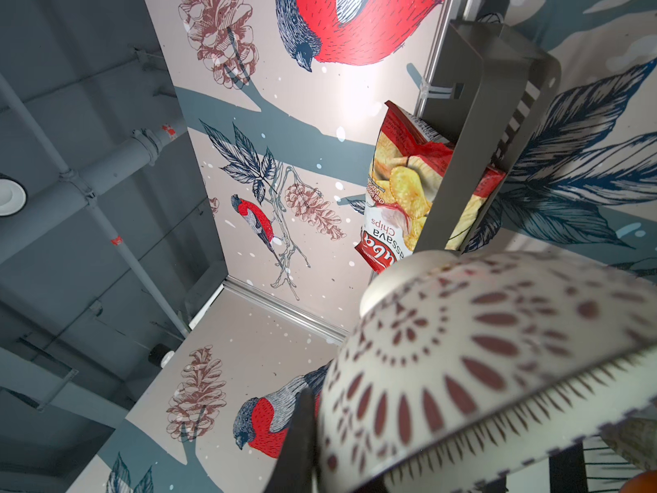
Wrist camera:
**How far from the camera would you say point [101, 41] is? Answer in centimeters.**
203.1 centimeters or so.

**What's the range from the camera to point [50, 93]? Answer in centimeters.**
185.7 centimeters.

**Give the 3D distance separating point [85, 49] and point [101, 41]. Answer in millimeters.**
~139 millimeters

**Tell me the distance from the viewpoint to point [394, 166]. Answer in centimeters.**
34.7 centimeters, roughly.

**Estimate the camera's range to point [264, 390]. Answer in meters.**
Roughly 0.826 meters from the viewpoint.

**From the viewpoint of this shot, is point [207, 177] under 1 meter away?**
Yes

